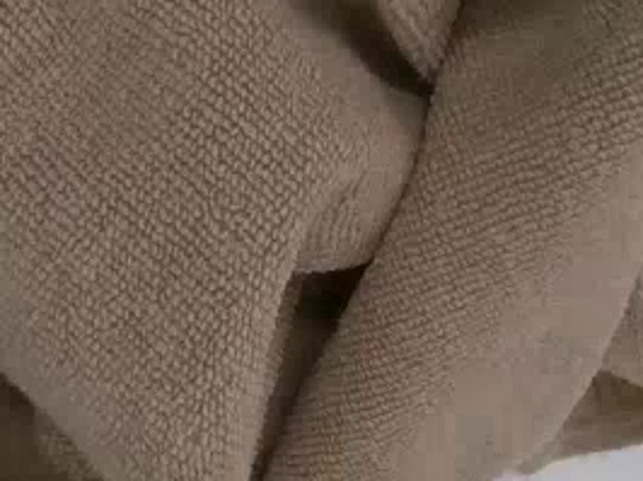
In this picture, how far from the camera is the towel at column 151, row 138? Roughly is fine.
Around 17 cm.
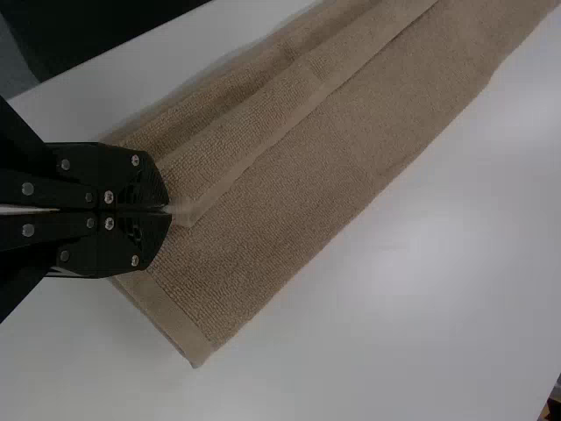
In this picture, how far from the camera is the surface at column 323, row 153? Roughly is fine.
Around 29 cm.
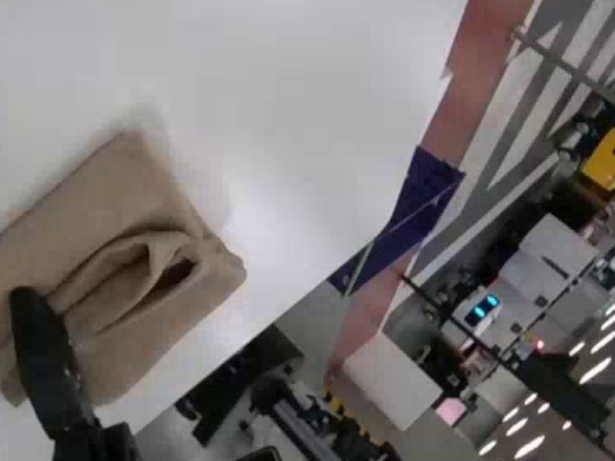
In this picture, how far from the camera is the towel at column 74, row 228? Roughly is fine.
Around 40 cm.
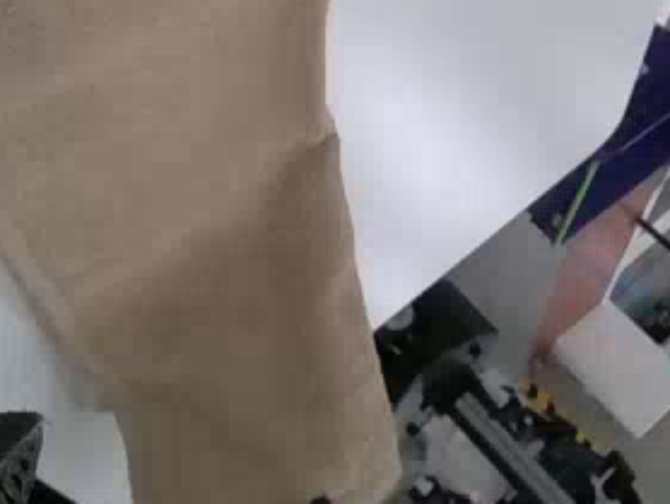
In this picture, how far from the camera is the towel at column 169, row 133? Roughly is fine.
Around 41 cm.
